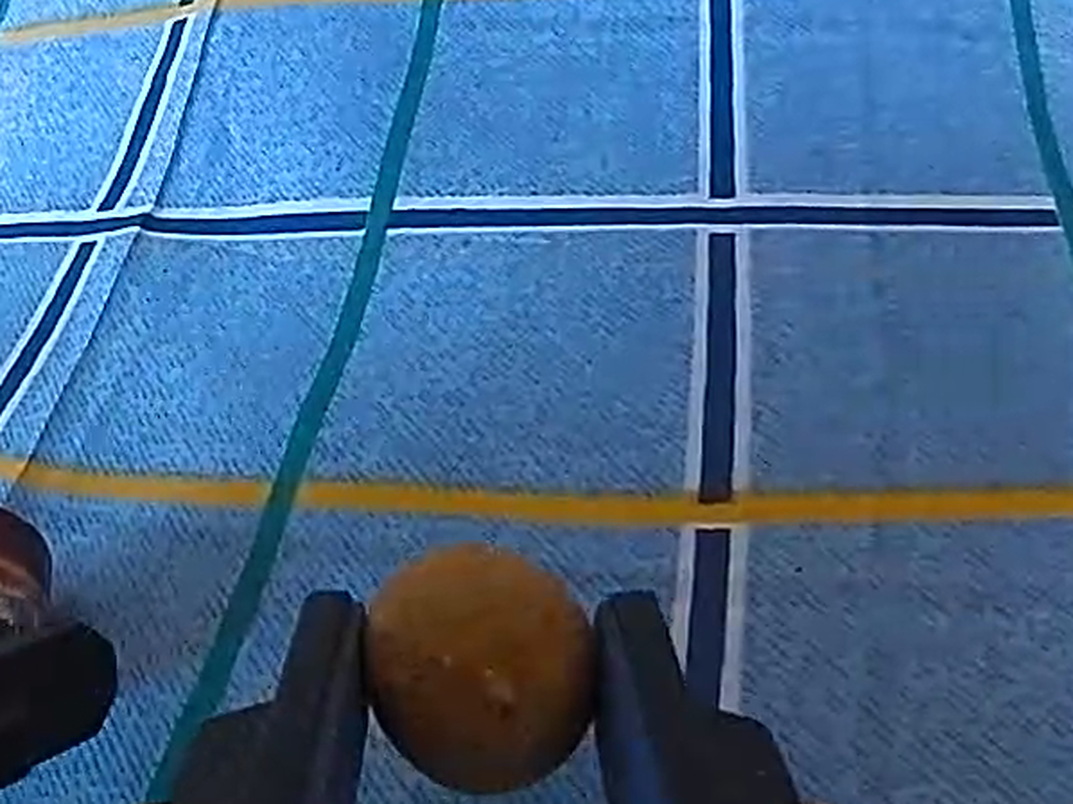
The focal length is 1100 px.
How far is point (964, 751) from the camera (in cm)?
13.7
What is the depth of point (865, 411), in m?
0.189
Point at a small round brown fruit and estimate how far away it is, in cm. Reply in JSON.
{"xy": [481, 663], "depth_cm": 10.8}
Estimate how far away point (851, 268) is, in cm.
21.7
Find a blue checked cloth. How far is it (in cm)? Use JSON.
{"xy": [991, 259], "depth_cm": 21.1}
